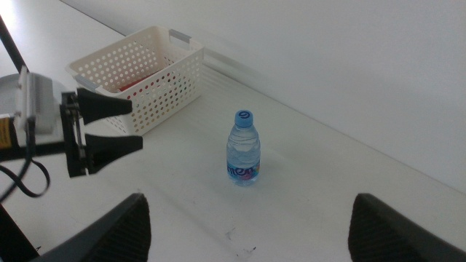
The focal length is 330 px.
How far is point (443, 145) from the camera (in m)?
0.614
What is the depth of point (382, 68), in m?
0.618
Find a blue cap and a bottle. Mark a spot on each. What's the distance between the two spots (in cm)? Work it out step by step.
Blue cap: pixel (243, 116), depth ~ 54.8 cm
Bottle: pixel (243, 145), depth ~ 56.3 cm
Gap in the image plane ~ 4.8 cm
Depth gap = 56.3 - 54.8 = 1.5 cm
Total distance = sqrt(gap in the image plane**2 + depth gap**2) = sqrt(4.8**2 + 1.5**2) = 5.0 cm
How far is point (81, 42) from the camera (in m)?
1.065
